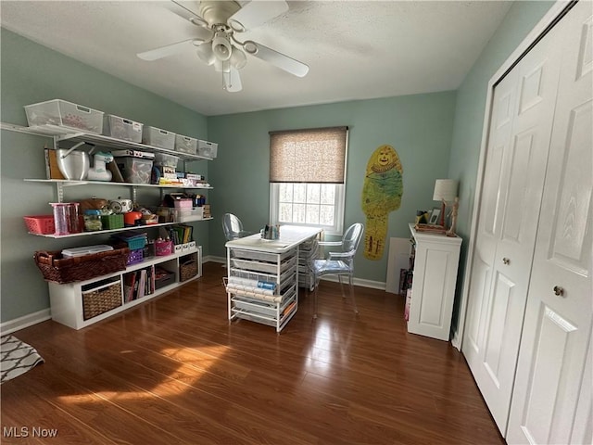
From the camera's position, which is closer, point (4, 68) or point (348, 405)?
point (348, 405)

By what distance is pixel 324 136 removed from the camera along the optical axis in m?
3.25

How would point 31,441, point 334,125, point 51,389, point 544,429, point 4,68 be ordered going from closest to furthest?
point 544,429 → point 31,441 → point 51,389 → point 4,68 → point 334,125

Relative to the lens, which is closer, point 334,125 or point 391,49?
point 391,49

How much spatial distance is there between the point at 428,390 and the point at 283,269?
135 cm

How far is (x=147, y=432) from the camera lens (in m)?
1.23

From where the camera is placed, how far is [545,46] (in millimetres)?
1105

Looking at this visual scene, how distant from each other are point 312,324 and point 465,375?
4.03 ft

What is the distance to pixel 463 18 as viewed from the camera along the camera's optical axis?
160cm

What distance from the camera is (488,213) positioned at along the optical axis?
1617 mm

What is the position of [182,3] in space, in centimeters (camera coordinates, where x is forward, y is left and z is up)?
(155, 76, 146)

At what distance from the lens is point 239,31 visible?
1.47m

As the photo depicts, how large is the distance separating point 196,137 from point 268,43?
2.27 metres

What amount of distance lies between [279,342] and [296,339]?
6.2 inches

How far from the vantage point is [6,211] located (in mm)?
1950

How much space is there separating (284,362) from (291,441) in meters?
0.56

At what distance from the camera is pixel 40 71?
2049 millimetres

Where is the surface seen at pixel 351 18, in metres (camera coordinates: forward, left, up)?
(1.62, -0.39, 1.43)

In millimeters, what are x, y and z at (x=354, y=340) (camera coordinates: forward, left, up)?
(2053, -513, -1047)

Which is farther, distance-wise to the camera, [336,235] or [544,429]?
[336,235]

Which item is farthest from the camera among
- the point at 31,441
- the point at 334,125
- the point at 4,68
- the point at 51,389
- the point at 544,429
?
the point at 334,125

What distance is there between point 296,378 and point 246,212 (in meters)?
2.72

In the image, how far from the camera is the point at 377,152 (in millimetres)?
3076
